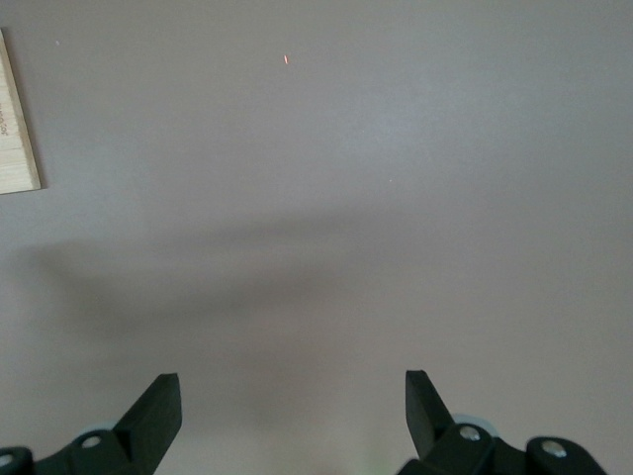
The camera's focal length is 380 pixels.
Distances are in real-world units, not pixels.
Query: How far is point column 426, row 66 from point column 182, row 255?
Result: About 0.461 metres.
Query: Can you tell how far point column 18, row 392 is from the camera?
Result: About 0.673 metres.
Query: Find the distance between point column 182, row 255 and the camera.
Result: About 0.607 metres.
